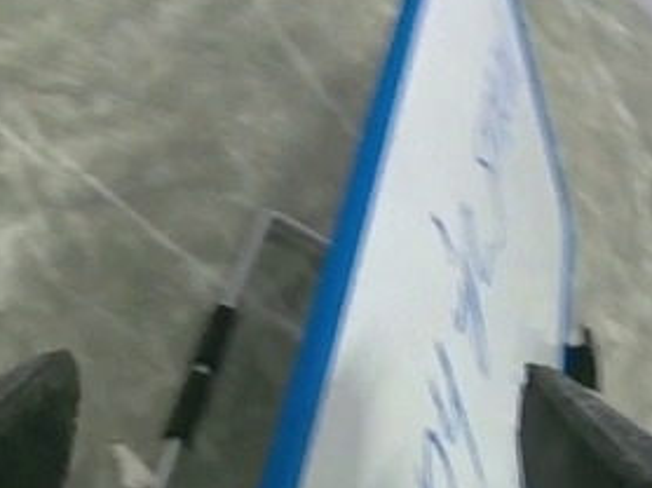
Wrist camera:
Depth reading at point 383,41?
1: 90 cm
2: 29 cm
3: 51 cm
3
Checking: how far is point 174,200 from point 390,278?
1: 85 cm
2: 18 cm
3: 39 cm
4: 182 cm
2
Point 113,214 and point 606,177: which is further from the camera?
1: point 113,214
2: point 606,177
2
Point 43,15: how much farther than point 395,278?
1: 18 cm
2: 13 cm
1
